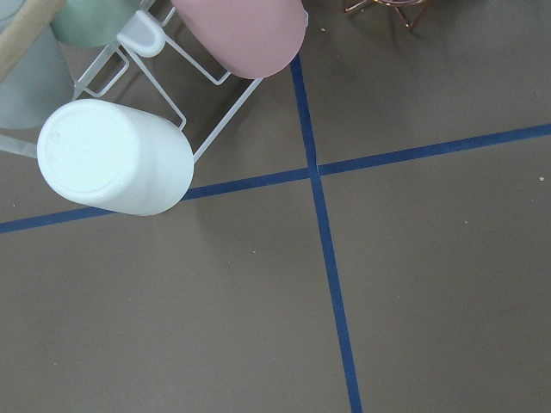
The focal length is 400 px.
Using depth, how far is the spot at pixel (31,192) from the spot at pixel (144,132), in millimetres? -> 225
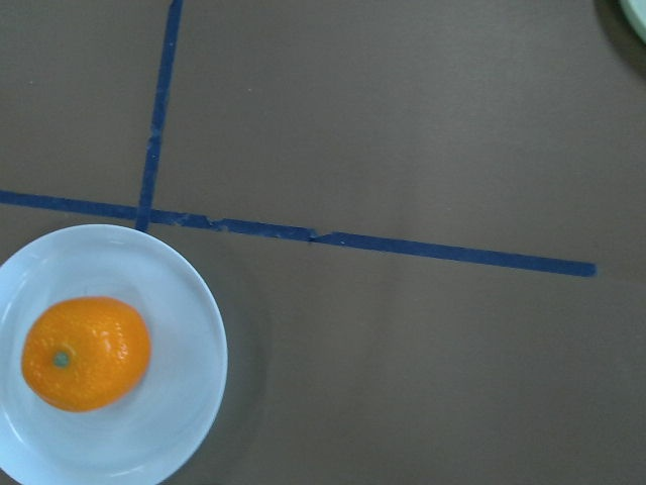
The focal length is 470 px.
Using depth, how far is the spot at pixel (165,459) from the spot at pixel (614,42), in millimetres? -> 432
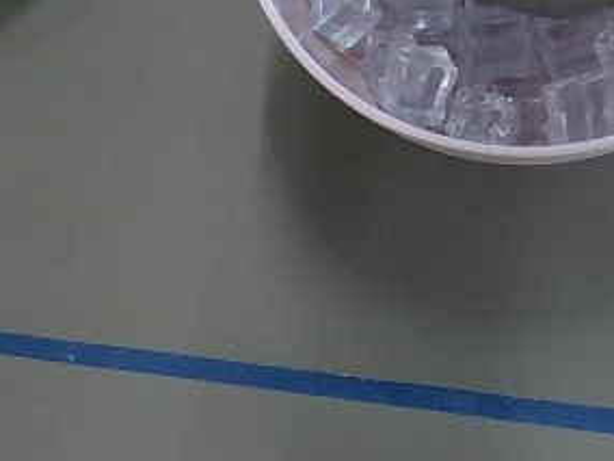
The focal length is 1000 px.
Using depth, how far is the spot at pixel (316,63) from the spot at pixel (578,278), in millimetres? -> 139
